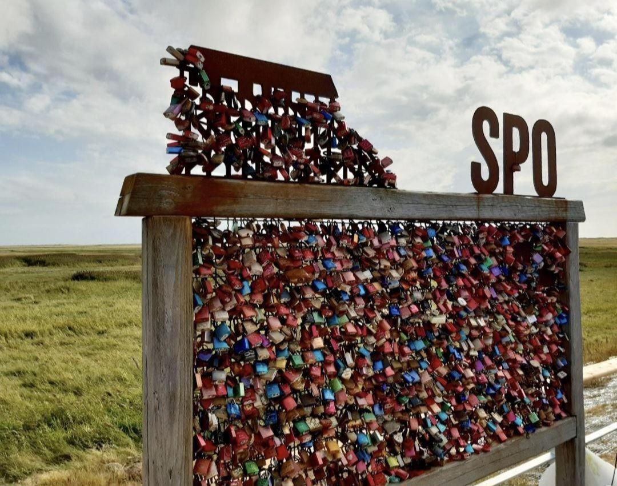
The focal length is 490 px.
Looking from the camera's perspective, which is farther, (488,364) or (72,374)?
(72,374)

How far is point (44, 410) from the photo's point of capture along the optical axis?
14.0ft

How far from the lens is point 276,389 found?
65.7 inches

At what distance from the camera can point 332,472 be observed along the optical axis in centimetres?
187

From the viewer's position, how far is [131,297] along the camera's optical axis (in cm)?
586

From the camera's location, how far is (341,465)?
1.87 metres

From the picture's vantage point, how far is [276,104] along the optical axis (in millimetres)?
1768

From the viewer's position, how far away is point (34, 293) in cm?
532

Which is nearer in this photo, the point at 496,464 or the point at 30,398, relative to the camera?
the point at 496,464

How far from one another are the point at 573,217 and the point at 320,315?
1966 mm

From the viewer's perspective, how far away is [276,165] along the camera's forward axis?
5.74 feet

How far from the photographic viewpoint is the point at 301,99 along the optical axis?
1.81 m

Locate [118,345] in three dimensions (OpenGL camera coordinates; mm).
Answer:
(-1986, -1075, -5086)

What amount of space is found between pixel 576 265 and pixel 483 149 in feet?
3.49

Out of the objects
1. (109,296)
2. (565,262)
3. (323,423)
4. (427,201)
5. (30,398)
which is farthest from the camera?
(109,296)

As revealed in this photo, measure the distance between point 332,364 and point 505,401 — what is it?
122 centimetres

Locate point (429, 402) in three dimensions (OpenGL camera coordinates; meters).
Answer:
(0.53, -0.70, -2.14)

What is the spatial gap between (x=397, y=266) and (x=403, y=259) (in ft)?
0.16

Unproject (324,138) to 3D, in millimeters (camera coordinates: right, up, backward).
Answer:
(60, 401, -1864)

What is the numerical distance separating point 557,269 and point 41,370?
452 cm

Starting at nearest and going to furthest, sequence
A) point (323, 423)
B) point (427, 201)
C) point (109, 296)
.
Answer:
1. point (323, 423)
2. point (427, 201)
3. point (109, 296)

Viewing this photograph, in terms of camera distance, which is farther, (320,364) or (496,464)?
(496,464)

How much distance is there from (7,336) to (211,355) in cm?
421
